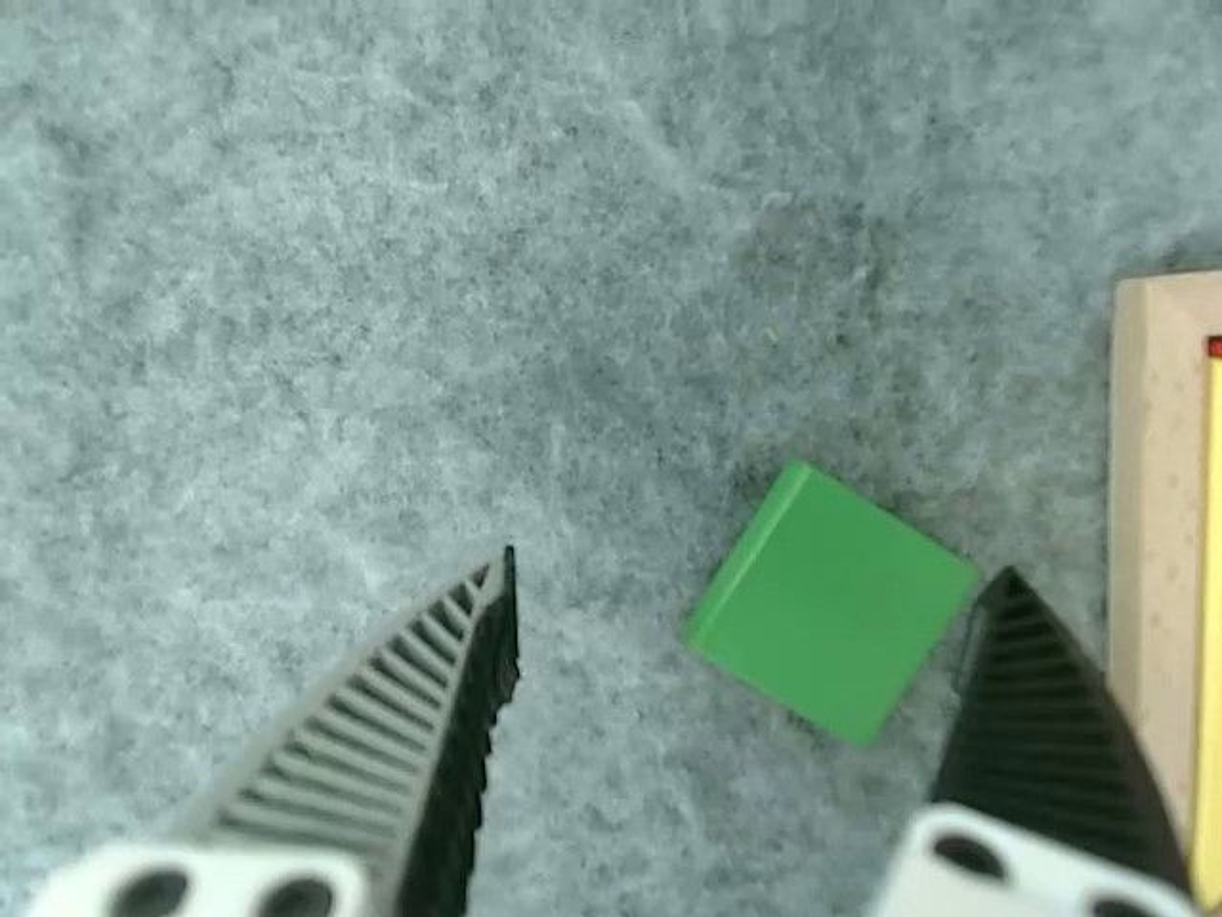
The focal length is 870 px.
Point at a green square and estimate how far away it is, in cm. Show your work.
Pixel: (833, 600)
Endpoints: (735, 545), (922, 664)
Size in the image = √((922 − 735)² + (664 − 545)²) = 222 px
Physical size ≈ 3.4 cm
Depth = focal length × physical size / size in the image = 870 × 3.4 / 222 = 13.3 cm
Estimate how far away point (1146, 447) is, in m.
0.131
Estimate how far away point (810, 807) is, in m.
0.144
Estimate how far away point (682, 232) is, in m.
0.129
